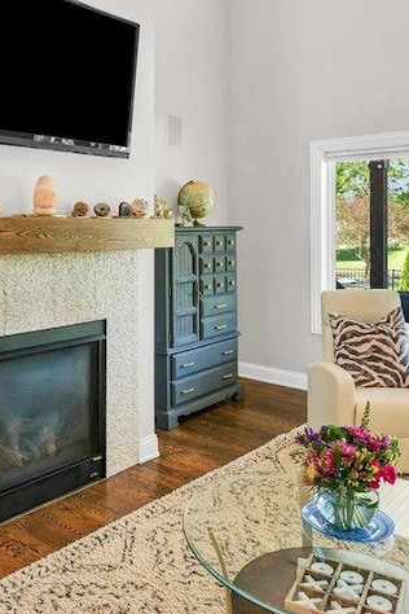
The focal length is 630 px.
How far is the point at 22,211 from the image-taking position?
9.60ft

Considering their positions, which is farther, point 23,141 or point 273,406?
point 273,406

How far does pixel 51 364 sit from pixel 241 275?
113 inches

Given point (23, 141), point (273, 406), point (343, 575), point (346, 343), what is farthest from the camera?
point (273, 406)

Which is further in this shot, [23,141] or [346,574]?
[23,141]

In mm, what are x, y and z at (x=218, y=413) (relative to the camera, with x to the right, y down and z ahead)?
(79, 749, 4786)

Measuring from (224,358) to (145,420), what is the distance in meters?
1.24

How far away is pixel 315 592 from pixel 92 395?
186 cm

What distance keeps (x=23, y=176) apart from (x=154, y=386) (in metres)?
1.89

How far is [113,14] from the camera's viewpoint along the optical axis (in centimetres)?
325

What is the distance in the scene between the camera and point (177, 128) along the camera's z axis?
16.7 ft

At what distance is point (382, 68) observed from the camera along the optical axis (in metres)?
4.82

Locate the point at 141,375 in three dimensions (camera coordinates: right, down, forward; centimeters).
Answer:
(-37, 38, 376)

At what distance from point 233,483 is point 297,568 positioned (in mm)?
423

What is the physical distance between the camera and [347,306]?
4.12 m

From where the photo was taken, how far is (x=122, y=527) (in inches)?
117

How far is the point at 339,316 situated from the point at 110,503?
1.77 meters

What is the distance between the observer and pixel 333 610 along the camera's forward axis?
1809mm

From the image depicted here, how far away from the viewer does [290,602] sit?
1.82m

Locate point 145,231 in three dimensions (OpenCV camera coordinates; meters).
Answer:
(-0.33, -0.42, 3.47)

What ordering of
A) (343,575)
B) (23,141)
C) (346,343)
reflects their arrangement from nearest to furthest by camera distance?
(343,575) → (23,141) → (346,343)

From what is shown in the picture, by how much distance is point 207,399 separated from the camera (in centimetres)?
477

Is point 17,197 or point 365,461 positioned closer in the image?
point 365,461
